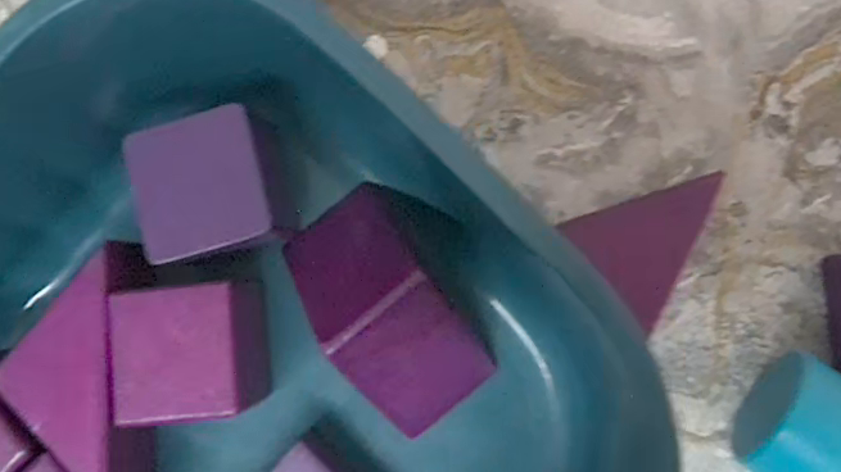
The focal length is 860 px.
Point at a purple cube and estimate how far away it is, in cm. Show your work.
Location: (188, 335)
Opposite edges: (113, 359), (266, 346)
Span in the image = √((266 − 113)² + (359 − 346)²) = 154 px
True span ≈ 3.5 cm
Distance from the camera = focal length × true span / span in the image = 860 × 3.5 / 154 = 19.5 cm
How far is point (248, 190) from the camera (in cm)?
20.3
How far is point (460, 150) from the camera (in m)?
0.165
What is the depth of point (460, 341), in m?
0.211
